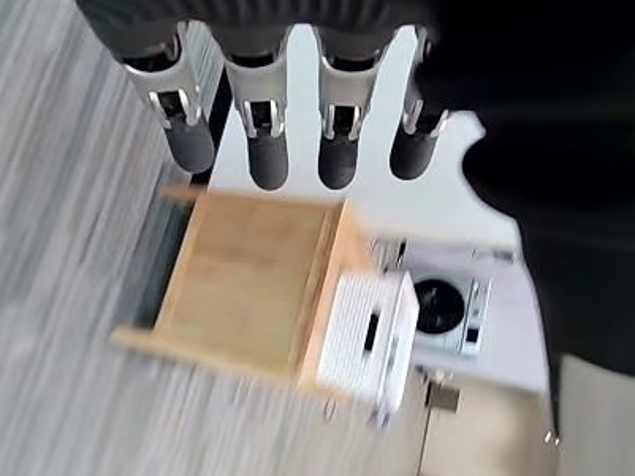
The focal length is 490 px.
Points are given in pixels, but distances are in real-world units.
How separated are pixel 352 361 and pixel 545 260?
79.7 centimetres

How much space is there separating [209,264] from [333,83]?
0.747 meters

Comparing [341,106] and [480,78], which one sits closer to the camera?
[480,78]

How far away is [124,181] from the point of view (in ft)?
2.885

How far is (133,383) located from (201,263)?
11.55 inches

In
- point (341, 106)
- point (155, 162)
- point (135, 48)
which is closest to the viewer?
point (135, 48)

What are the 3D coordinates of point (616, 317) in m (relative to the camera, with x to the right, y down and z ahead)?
(0.046, 0.012, 0.077)

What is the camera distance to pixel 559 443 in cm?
10.8

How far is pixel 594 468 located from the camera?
100 millimetres

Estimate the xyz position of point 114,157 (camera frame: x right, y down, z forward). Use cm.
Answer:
(-35.3, -14.0, 85.7)

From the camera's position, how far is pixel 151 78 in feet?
0.449

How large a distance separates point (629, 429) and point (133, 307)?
93.6cm

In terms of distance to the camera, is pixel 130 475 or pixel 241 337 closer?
pixel 241 337

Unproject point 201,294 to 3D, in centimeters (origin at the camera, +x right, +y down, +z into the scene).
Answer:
(-20.3, 10.1, 85.4)

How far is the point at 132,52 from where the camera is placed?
0.411 feet

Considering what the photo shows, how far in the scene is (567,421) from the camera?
0.099 meters

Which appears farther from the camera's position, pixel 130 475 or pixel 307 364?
pixel 130 475

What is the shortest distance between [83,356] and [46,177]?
30.7 centimetres

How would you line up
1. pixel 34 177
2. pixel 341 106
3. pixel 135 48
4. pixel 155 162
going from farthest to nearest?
1. pixel 155 162
2. pixel 34 177
3. pixel 341 106
4. pixel 135 48

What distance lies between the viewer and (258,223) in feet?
2.835

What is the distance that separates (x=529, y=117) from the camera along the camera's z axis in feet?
0.220

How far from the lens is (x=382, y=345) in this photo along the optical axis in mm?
871

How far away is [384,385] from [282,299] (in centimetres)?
25.7
